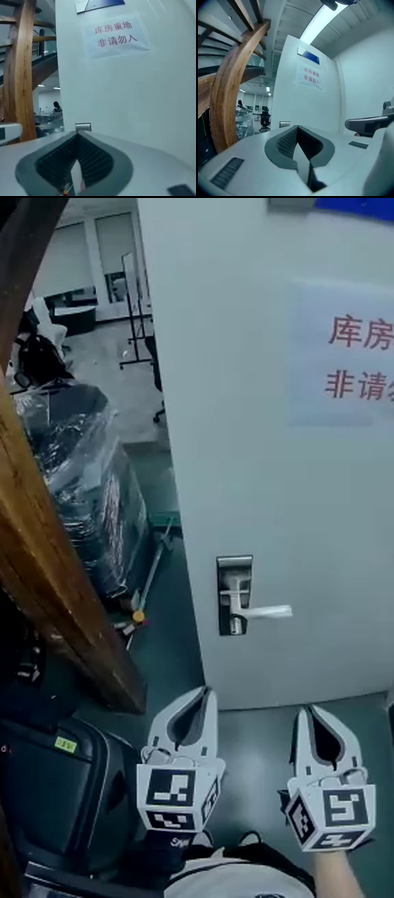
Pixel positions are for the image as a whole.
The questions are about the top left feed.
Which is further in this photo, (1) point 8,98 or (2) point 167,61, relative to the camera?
(1) point 8,98

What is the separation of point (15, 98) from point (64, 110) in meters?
0.32

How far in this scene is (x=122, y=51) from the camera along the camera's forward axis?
40.3 centimetres

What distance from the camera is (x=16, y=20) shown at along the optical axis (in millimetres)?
424

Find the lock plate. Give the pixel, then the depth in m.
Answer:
(82,127), 0.425 m

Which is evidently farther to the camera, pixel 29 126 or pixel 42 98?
pixel 42 98

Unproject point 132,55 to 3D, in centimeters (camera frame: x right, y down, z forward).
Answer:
(15.5, -18.0, 40.1)

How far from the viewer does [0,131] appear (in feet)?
0.32

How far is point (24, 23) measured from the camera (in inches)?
18.17

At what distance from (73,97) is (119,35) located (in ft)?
1.18

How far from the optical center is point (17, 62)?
1.475 feet

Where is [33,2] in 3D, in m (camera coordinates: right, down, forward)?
(-0.578, -0.910, 0.521)

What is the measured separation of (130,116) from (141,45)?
31.5 cm

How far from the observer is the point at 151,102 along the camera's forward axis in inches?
15.86

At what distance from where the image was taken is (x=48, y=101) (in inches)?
131.09

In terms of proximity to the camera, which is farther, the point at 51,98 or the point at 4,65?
the point at 51,98

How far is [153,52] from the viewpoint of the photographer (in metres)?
0.39

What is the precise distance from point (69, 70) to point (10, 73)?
1.346ft
